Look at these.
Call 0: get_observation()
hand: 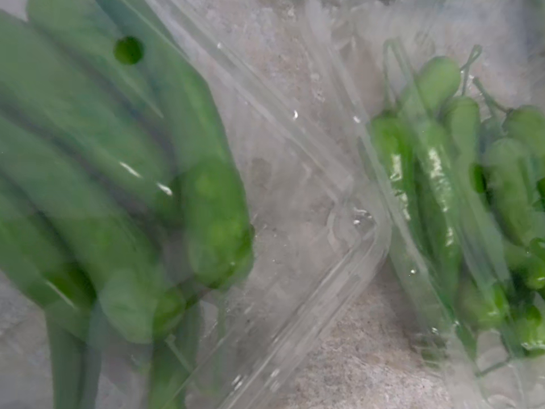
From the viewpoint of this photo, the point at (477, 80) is 20 cm away.
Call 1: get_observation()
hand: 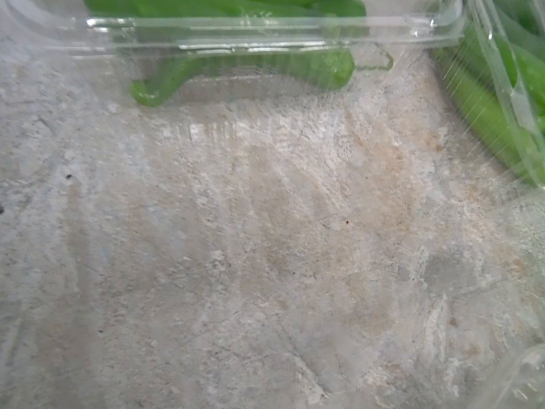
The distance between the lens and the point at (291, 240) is 18 cm.
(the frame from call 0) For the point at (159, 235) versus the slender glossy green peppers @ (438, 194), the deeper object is the slender glossy green peppers @ (438, 194).
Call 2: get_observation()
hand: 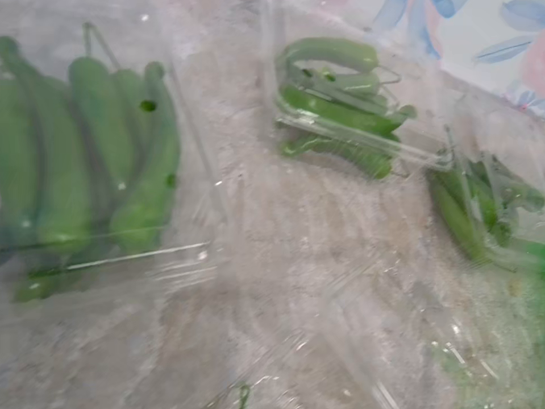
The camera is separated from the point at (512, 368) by 29 cm.
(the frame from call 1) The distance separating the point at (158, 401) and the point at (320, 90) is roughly 16 cm.
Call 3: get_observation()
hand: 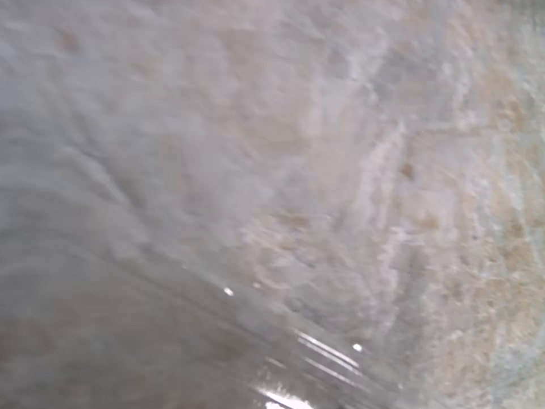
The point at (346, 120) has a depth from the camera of 11 cm.
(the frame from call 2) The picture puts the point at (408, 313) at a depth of 29 cm.
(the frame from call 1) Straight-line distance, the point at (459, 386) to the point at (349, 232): 9 cm.
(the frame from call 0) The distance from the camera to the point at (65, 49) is 14 cm.
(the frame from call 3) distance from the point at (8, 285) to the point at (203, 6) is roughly 7 cm
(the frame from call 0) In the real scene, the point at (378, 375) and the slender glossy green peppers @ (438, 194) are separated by 8 cm, point to point.
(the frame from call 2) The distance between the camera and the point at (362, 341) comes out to 26 cm.
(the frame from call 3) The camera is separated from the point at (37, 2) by 9 cm.
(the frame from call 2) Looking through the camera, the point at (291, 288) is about 27 cm away.
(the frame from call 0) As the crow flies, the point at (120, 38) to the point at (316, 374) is 13 cm.
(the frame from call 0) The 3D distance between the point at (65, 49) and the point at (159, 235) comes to 6 cm.
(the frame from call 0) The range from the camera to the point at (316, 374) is 16 cm.
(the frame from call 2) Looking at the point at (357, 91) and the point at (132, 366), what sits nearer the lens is the point at (132, 366).
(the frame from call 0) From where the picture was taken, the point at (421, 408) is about 16 cm away.
